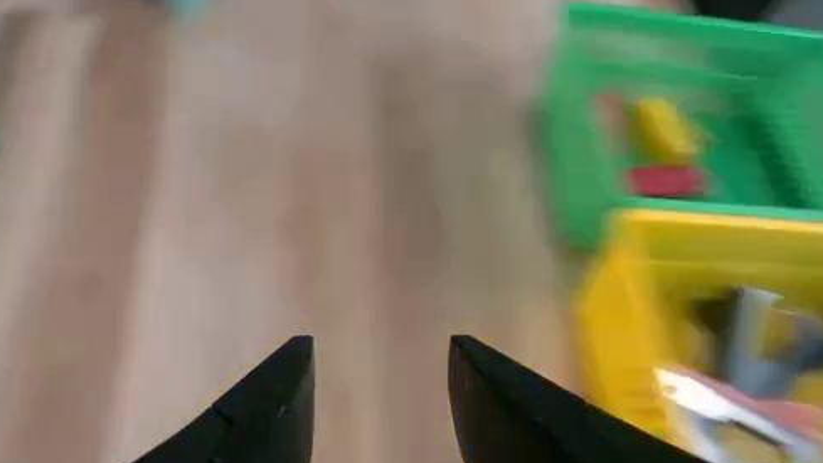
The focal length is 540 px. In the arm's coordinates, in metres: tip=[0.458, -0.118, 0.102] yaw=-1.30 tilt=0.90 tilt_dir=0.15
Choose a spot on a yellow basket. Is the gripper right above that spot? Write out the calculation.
Yellow basket: pixel (680, 255)
Where the gripper would land: (323, 457)
Gap right in the image ≈ 0.137 m
Gap up in the image ≈ 0.074 m
Image right, in the arm's axes = (cos(yaw), sin(yaw)) = (cos(-1.30), sin(-1.30)) = (0.267, -0.964)
Image up, in the arm's axes = (-sin(yaw), cos(yaw)) = (0.964, 0.267)
Move = gap right × image right + gap up × image up = 0.137 × (0.267, -0.964) + 0.074 × (0.964, 0.267) = (0.108, -0.112) m
Target = tip + move = (0.458, -0.118) + (0.108, -0.112) = (0.566, -0.230) m
Distance to move = √(0.108² + (-0.112)²) = 0.156 m
Lined up (within 0.02 m)? 0.156 ≥ 0.02, so no
